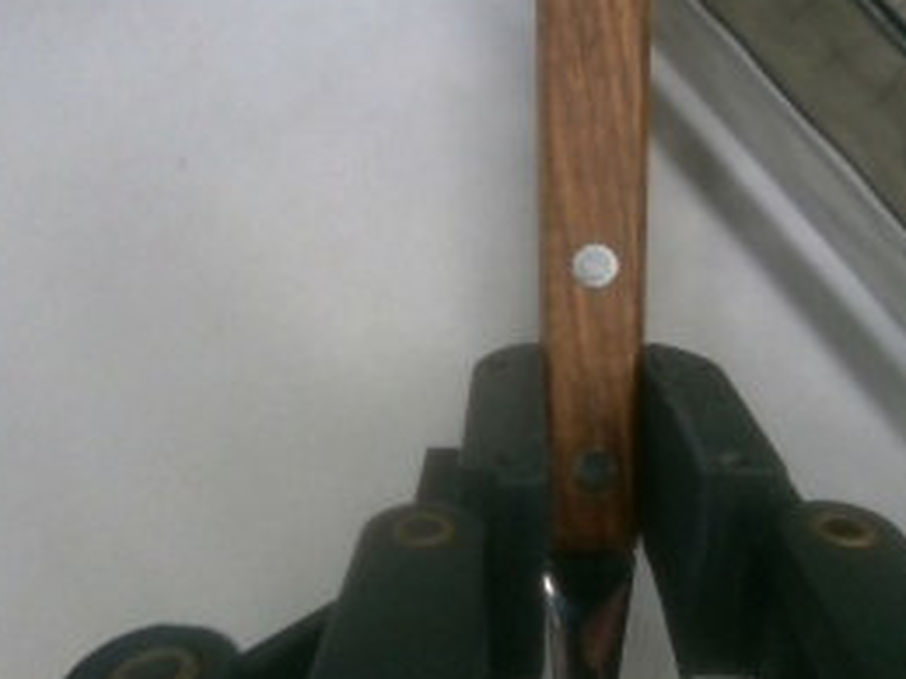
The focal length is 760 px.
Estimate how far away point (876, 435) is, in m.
0.124
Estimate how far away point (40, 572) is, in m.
0.121
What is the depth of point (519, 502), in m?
0.071
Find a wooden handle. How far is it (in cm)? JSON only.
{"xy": [603, 29], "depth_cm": 8.6}
